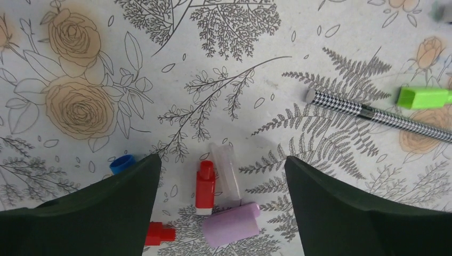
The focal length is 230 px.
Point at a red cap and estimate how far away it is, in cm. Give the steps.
Location: (205, 187)
Edges: (196, 186), (215, 187)
Size in the image = √((215 - 196)² + (187 - 186)²) = 19 px
Real size ≈ 1.3 cm
Depth = focal length · real size / size in the image = 230 · 1.3 / 19 = 15.7 cm
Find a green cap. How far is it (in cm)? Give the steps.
Location: (424, 97)
Edges: (424, 87), (424, 109)
Size in the image = 109 - 87 = 22 px
Real size ≈ 1.4 cm
Depth = focal length · real size / size in the image = 230 · 1.4 / 22 = 14.6 cm
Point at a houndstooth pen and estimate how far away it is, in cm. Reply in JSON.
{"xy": [373, 112], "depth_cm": 14.8}
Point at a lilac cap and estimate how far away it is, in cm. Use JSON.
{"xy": [231, 229], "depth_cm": 16.1}
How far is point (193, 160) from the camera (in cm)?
15.8
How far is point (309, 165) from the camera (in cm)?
12.2
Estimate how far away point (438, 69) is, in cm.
15.0
